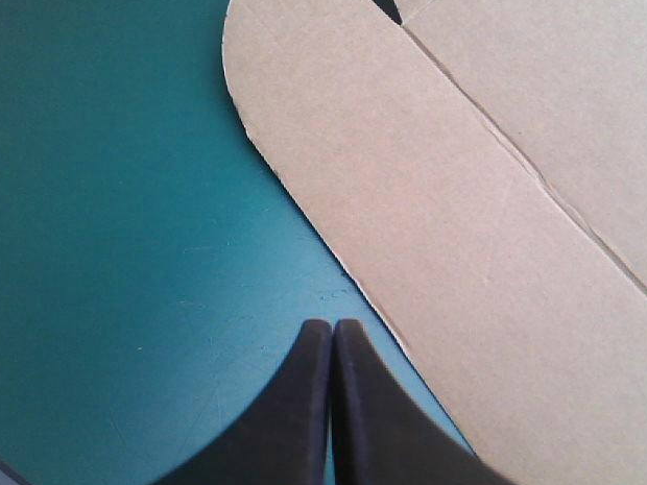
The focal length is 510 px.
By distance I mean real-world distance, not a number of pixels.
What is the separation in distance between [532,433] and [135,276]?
0.627 feet

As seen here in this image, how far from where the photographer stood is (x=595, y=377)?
0.764 ft

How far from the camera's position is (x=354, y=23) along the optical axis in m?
0.290

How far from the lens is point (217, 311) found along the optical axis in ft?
0.796

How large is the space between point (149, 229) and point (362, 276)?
4.22 inches

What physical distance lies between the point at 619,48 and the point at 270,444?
0.309m

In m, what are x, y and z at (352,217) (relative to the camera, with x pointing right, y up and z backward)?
(0.014, 0.013, -0.257)

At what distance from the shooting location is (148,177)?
26.5cm

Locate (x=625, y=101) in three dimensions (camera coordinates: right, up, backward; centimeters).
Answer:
(16.2, 7.6, -27.5)

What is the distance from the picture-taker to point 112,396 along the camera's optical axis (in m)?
0.229

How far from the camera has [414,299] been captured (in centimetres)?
24.4

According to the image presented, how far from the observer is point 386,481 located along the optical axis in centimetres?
6.3

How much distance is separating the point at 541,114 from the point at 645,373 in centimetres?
13.7

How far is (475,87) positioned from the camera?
11.18 inches

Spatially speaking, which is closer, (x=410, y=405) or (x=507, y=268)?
(x=410, y=405)

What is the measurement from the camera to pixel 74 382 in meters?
0.230

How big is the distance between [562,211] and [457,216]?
52 millimetres

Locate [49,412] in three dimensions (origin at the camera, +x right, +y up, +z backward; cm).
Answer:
(-11.7, -7.2, -22.6)

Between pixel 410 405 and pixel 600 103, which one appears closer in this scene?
pixel 410 405

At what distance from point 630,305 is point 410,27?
184mm

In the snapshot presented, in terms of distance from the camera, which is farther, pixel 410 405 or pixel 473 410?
pixel 473 410
